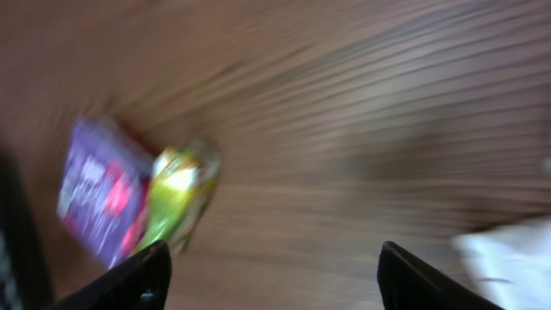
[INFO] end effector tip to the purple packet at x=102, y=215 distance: 10.7 inches.
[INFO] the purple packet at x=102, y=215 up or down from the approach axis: Down.
